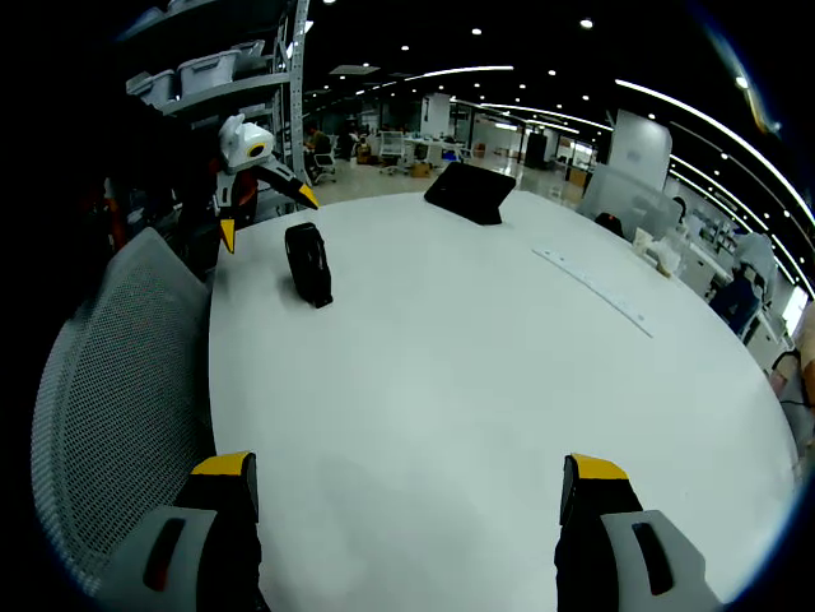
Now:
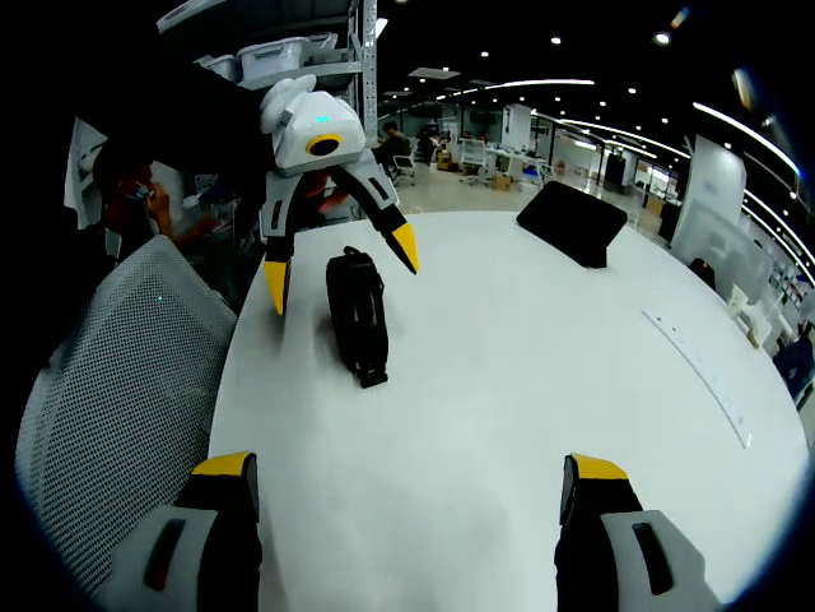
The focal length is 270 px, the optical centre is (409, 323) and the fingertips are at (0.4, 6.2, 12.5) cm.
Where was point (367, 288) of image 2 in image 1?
[316, 241]
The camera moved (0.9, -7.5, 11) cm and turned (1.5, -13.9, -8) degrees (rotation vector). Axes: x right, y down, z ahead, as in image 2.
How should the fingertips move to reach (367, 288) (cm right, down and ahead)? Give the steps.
Match in image 1: (316, 241)
Lens distortion: too large to triangulate
Depth ≈ 21.3 cm
Right of the camera = (x − centre x) × depth ÷ focal length = (367 − 409) × 21.3 ÷ 270 = -3.3 cm
Down from the camera = (y − centre y) × depth ÷ focal length = (288 − 323) × 21.3 ÷ 270 = -2.8 cm
From the fingertips = (right, down, depth) − fingertips = (-3.3, -2.8, 21.3) − (0.4, 6.2, 12.5) = (-3.7, -9.0, 8.8) cm
Would the fingertips close on that exact spot? no
